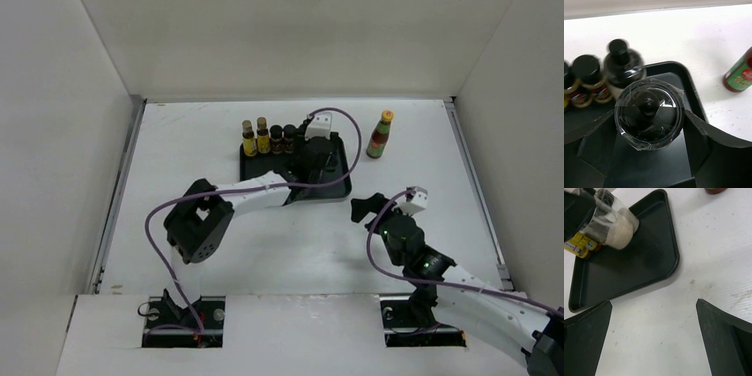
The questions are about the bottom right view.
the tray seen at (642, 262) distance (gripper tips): 8.4 in
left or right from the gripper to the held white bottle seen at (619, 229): left
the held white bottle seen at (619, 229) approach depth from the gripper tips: 7.2 in
